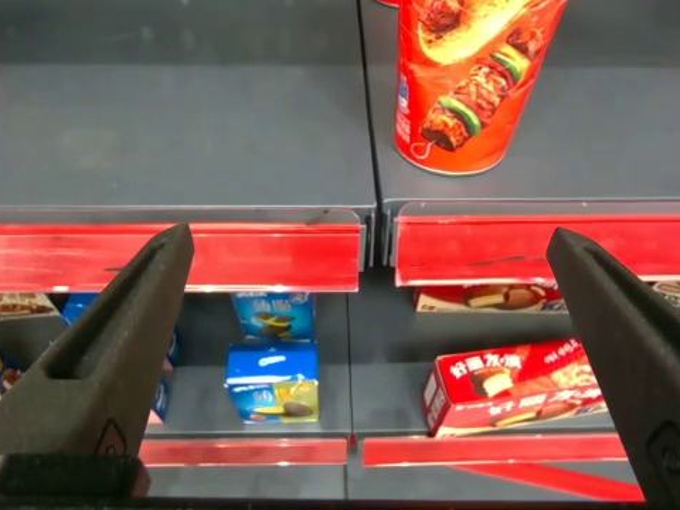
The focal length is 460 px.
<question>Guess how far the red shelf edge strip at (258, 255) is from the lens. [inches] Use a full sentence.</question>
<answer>From where the picture was taken, the red shelf edge strip at (258, 255) is about 9.8 in away.</answer>
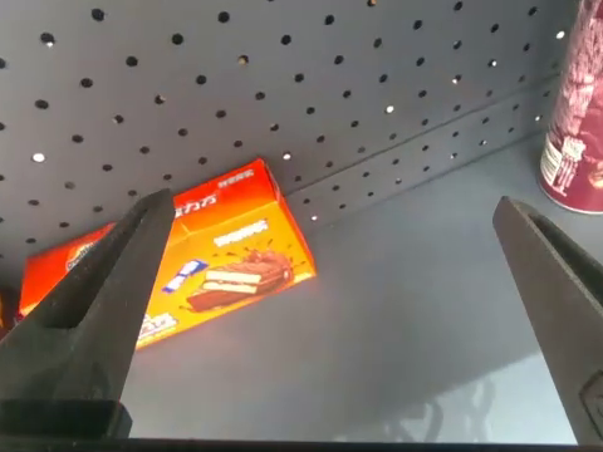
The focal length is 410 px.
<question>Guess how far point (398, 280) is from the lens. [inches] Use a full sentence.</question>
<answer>From where the picture was taken, point (398, 280) is about 12.0 in away.</answer>
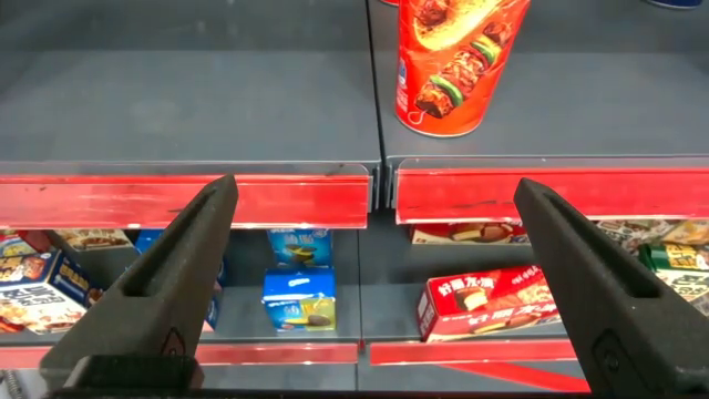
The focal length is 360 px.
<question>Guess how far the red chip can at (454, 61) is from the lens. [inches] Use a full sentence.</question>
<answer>From where the picture was taken, the red chip can at (454, 61) is about 8.3 in away.</answer>
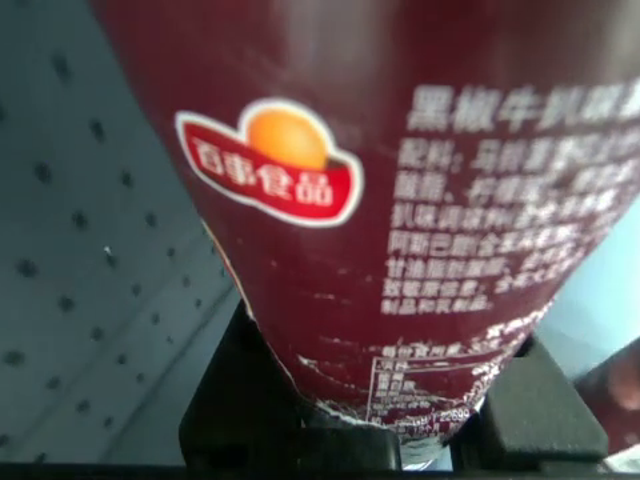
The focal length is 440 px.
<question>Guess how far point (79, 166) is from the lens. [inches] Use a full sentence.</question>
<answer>From where the picture was taken, point (79, 166) is about 6.2 in away.</answer>
